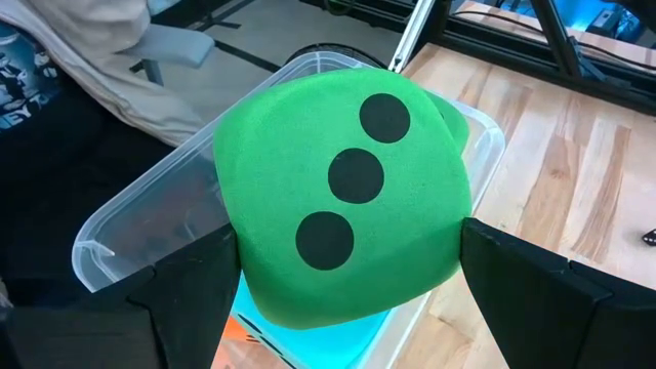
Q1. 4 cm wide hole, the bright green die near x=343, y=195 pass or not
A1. No.

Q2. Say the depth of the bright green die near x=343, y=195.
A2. 10.3 cm.

